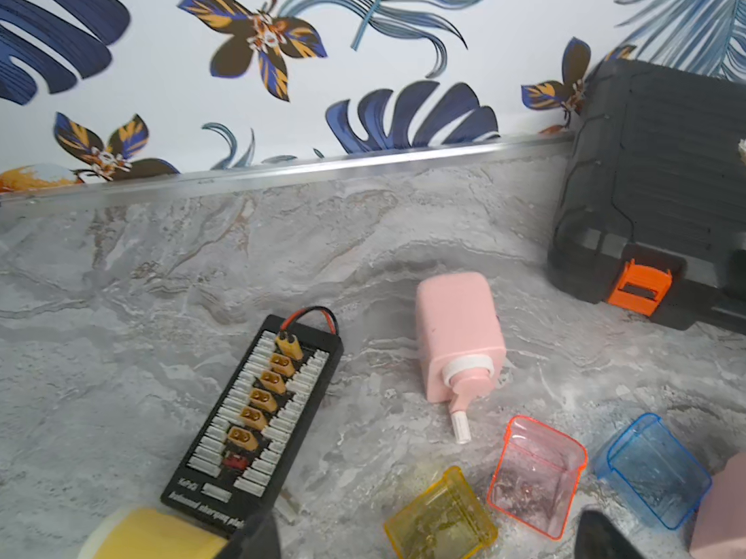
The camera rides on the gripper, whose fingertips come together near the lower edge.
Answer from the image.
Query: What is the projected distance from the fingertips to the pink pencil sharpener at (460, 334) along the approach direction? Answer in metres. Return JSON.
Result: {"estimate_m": 0.192}
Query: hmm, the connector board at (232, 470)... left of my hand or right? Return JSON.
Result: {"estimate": "left"}
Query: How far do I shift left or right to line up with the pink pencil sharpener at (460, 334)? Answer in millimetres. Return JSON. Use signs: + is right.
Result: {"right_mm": 19}
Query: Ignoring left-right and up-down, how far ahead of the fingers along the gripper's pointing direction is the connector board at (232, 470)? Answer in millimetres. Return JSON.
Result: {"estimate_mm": 159}
